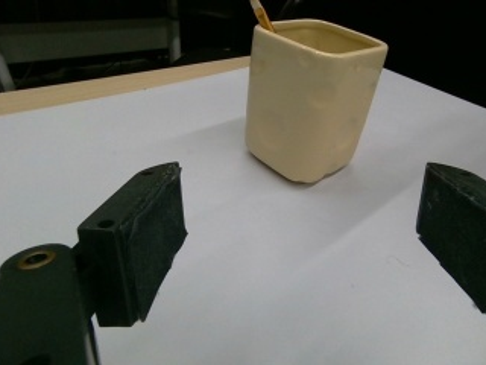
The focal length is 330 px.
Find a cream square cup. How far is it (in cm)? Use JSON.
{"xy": [315, 61], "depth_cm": 21.2}
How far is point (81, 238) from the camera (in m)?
0.069
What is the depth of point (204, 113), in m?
0.361
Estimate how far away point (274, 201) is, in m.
0.261
